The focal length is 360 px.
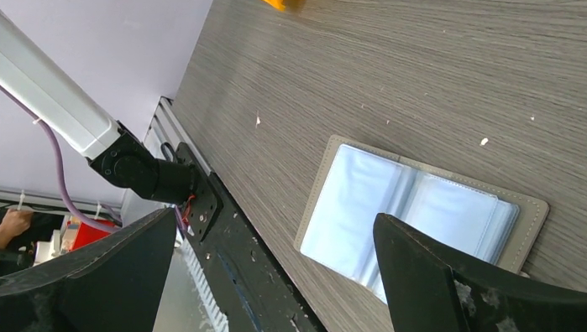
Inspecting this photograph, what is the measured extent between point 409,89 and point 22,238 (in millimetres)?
1448

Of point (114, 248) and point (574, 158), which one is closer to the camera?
point (114, 248)

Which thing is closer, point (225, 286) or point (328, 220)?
point (328, 220)

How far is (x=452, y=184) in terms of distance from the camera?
0.237 m

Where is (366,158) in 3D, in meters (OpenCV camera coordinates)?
(0.055, -0.006, 0.279)

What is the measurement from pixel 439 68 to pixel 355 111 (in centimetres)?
8.1

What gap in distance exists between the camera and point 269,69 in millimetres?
466

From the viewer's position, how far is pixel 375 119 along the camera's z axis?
0.314 meters

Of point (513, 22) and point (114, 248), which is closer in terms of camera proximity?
point (114, 248)

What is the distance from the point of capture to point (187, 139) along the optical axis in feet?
2.039

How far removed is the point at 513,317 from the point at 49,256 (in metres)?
1.468

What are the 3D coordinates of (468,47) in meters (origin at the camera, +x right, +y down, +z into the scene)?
(0.124, -0.084, 0.265)

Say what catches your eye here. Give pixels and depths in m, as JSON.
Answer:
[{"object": "credit cards", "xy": [358, 215], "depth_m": 0.275}]

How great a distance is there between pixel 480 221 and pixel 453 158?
5.2 centimetres

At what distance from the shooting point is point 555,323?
0.175ft

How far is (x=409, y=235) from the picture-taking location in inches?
4.49

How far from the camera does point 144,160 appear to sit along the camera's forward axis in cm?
47.1

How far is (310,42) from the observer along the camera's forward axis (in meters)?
0.411
